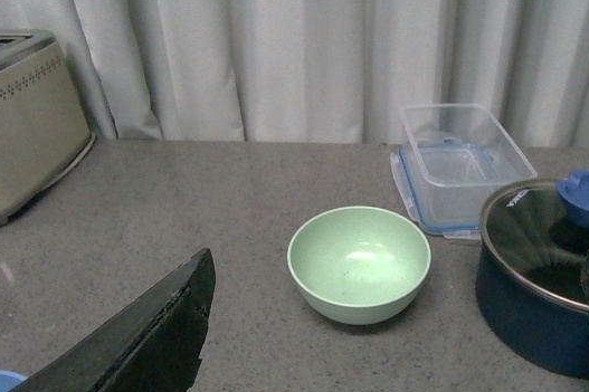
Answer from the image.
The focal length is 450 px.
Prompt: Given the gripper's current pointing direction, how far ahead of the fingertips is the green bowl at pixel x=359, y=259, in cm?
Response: around 28.7 cm

